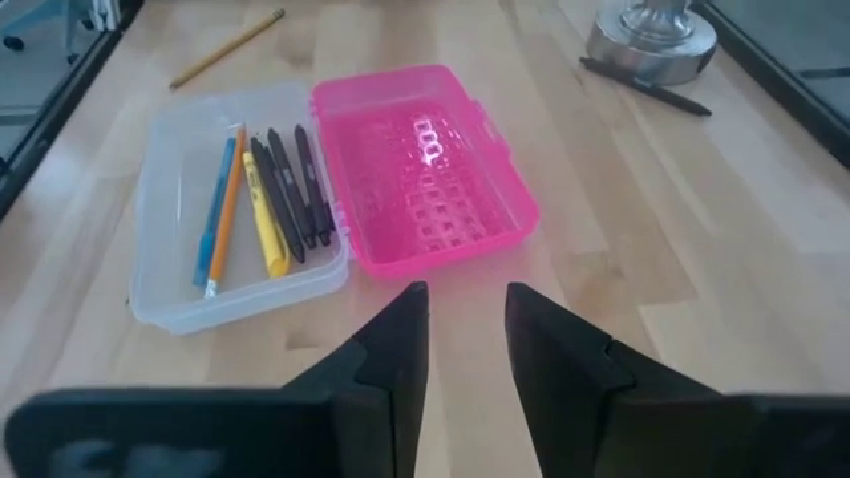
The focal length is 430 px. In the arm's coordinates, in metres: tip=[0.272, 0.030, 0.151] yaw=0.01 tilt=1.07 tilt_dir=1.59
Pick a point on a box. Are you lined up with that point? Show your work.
Box: at (425, 179)
Where the gripper would land if lowered vertically: (446, 467)
Gap right in the picture ≈ -0.013 m
Gap up in the picture ≈ 0.214 m
Picture right, in the arm's axes = (cos(yaw), sin(yaw)) = (cos(0.01), sin(0.01)) = (1.000, 0.010)
Picture up, in the arm's axes = (-sin(yaw), cos(yaw)) = (-0.010, 1.000)
Move = gap right · picture right + gap up · picture up = -0.013 · (1.000, 0.010) + 0.214 · (-0.010, 1.000) = (-0.015, 0.214) m
New position = tip + move = (0.272, 0.030) + (-0.015, 0.214) = (0.257, 0.244) m
Length of the move = √((-0.015)² + 0.214²) = 0.215 m
Lined up (within 0.02 m)? 0.215 ≥ 0.02, so no
